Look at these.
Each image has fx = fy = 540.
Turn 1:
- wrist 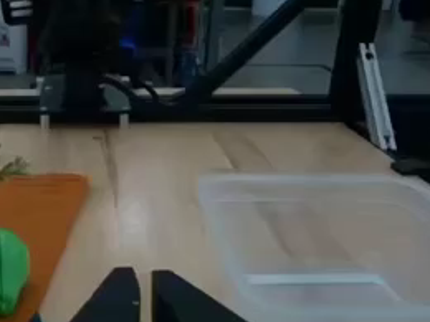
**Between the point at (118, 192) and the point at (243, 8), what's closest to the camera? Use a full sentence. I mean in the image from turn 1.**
Looking at the point at (118, 192) and the point at (243, 8), what sits nearer the lens is the point at (118, 192).

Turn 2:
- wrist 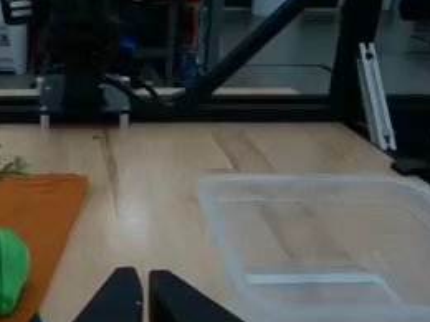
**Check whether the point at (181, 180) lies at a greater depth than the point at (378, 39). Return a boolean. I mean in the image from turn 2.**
False

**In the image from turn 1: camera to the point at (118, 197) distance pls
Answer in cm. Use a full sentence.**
Relative to the camera, the point at (118, 197) sits at a depth of 52.4 cm.

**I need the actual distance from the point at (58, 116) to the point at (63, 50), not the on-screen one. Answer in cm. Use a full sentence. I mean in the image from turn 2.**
The point at (58, 116) and the point at (63, 50) sit about 8.7 cm from each other.

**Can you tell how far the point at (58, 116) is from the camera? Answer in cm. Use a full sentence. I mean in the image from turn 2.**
The point at (58, 116) appears at a camera distance of 70.7 cm.

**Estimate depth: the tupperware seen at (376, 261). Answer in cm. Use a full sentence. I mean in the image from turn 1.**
The tupperware seen at (376, 261) lies at roughly 46.3 cm from the camera.

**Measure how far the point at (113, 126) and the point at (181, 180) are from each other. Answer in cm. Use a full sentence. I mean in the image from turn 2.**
The distance separating the point at (113, 126) and the point at (181, 180) is roughly 18.7 cm.

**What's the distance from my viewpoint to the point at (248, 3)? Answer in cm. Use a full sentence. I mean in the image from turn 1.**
The estimated depth of the point at (248, 3) from the camera is 495.2 cm.

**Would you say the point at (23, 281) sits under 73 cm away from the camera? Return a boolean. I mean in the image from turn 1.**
True

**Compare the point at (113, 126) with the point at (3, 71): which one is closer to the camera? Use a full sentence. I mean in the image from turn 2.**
Depth-wise, of the point at (113, 126) and the point at (3, 71), the nearer is the point at (113, 126).

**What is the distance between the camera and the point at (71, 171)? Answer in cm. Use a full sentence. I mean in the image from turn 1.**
The estimated depth of the point at (71, 171) from the camera is 56.9 cm.

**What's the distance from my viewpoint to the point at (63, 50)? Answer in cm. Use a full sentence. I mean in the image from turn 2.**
The photo places the point at (63, 50) at a depth of 68.8 cm.

